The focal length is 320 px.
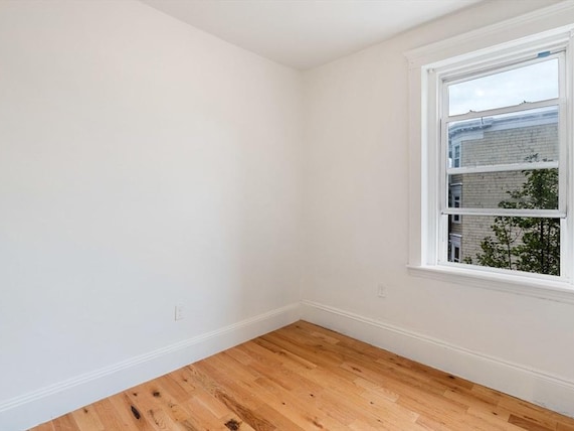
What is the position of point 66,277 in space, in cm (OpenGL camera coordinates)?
(-130, -37, -187)

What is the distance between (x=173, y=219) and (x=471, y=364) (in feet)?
7.68

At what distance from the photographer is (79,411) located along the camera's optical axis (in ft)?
6.15

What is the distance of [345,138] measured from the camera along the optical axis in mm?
2964

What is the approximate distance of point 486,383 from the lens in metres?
2.16

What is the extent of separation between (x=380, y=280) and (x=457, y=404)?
101 cm

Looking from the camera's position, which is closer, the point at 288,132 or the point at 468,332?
the point at 468,332

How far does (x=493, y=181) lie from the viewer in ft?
7.45

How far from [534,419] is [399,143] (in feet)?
6.43

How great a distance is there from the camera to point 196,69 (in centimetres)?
246

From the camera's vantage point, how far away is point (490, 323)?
85.3 inches

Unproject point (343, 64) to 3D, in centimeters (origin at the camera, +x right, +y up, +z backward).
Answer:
(52, 139, -296)

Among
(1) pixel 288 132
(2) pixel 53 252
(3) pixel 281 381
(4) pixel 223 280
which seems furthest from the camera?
(1) pixel 288 132

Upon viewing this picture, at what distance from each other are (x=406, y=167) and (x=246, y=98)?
1.49 meters

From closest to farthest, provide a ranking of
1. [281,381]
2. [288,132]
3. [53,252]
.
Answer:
[53,252], [281,381], [288,132]

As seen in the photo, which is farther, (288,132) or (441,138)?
(288,132)

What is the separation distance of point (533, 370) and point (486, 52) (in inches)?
81.9

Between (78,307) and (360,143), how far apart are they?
8.00ft

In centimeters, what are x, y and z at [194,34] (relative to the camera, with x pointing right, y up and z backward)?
(-71, 137, -242)

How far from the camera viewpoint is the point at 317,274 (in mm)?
3242

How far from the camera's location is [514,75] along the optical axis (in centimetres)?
220

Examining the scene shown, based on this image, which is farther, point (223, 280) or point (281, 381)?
point (223, 280)

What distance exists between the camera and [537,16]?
1.95 metres
